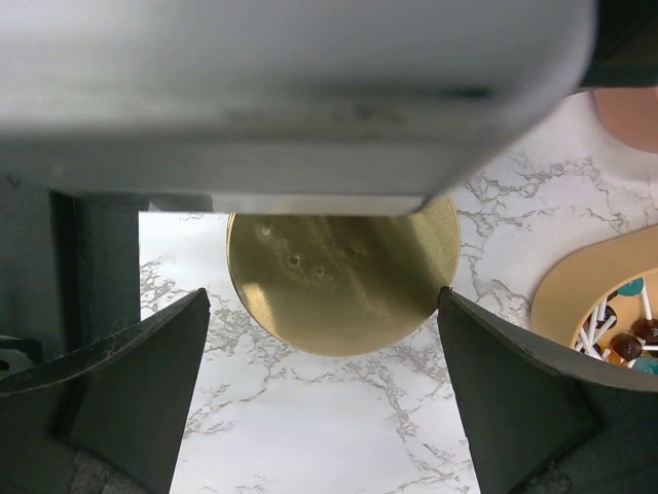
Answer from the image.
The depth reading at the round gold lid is 14.2 cm.
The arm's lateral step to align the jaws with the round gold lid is 0.5 cm right.
